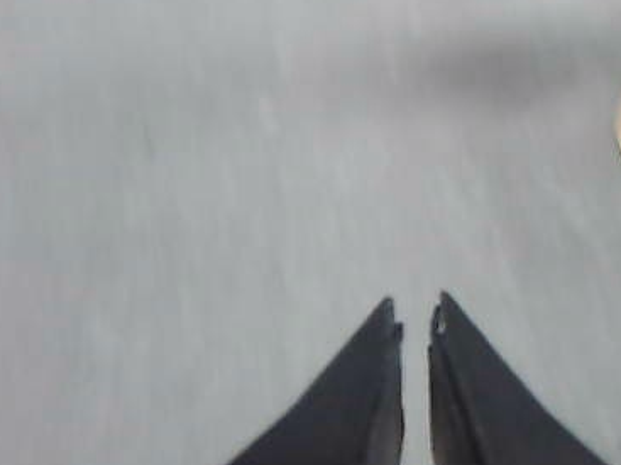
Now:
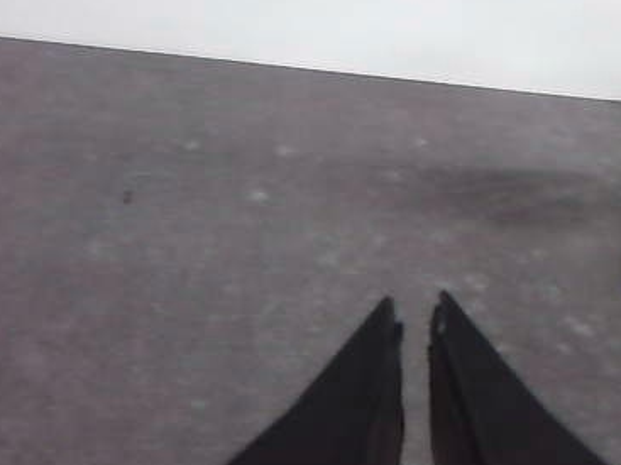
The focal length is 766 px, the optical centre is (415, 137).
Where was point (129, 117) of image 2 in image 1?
[131, 48]
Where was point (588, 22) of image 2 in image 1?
out of view
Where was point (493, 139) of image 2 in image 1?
[488, 7]
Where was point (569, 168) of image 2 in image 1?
[565, 29]
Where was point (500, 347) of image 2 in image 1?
[501, 248]
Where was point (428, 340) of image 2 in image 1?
on the gripper
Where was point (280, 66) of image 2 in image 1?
out of view
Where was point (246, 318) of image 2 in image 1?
[272, 256]
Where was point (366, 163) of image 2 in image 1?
[364, 61]
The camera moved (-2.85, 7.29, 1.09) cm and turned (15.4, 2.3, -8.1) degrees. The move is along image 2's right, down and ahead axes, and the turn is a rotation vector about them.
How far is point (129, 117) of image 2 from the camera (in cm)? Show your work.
In image 1: (131, 48)
Lens distortion: small
Corrected for the turn = (131, 48) rotated by (-15.4, -2.3, 8.1) degrees = (97, 213)
Parallax in y = 213 - 117 = 96 px
Pixels from centre = 213 - 137 = 76 px
Depth = (focal length * move down - pixels from centre * move ahead) / parallax = (766 * 7.29 - 76 * 1.09) / 96 = (5584.14 - 82.84) / 96 = 5501.3 / 96 = 57.3 cm
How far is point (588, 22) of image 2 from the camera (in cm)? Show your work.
In image 1: out of view, so can't triangulate
Depth: about 77.6 cm
